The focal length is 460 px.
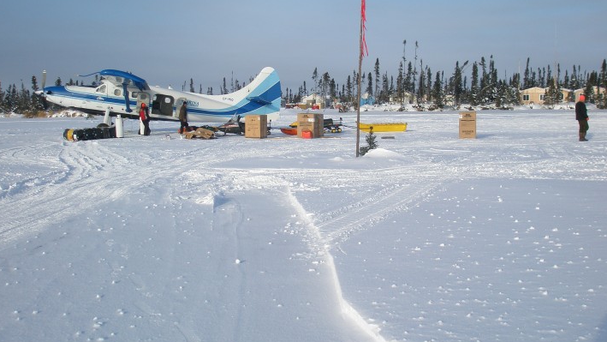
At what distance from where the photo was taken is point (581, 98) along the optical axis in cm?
1430

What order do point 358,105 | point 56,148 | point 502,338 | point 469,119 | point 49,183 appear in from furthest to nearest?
point 469,119
point 56,148
point 358,105
point 49,183
point 502,338

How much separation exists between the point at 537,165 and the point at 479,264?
265 inches

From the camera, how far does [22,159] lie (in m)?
10.7

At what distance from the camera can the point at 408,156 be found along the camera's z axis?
36.5ft

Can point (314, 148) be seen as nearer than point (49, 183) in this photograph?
No

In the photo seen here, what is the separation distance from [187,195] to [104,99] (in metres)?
13.6

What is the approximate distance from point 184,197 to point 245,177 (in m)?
1.82

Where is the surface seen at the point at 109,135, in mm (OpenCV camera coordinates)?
(-7149, -1292, 16985)

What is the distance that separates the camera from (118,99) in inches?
726

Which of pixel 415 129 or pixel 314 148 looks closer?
pixel 314 148

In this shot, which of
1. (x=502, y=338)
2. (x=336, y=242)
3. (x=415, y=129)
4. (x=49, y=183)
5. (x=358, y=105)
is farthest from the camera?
(x=415, y=129)

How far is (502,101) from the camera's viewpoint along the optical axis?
59117mm

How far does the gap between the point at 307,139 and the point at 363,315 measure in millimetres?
14680

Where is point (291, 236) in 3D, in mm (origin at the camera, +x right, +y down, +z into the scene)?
(-120, 654, 4612)

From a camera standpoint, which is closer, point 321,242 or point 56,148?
point 321,242

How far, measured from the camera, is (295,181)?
7831 mm

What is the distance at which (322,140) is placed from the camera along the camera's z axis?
55.0 feet

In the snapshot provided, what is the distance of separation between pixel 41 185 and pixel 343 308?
6538mm

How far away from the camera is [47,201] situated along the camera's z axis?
637 centimetres

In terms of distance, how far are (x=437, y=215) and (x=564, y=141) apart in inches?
456

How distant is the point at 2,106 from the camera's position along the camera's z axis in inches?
2349

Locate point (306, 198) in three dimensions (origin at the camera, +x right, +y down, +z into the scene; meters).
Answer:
(0.04, 0.38, 6.41)
